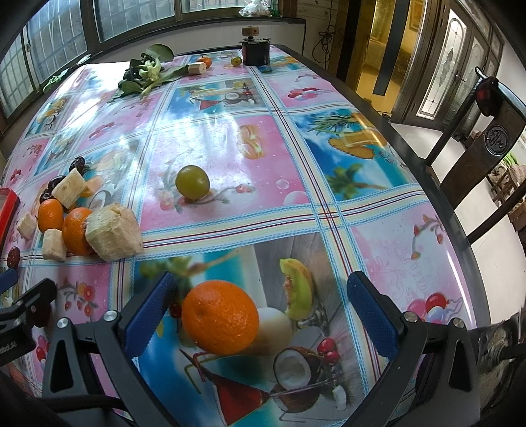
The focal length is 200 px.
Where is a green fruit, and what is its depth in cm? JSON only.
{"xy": [192, 183], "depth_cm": 13.1}
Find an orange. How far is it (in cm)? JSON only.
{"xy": [220, 318], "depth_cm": 7.5}
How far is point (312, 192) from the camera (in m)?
0.147
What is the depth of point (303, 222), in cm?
13.2
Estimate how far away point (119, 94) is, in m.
0.288
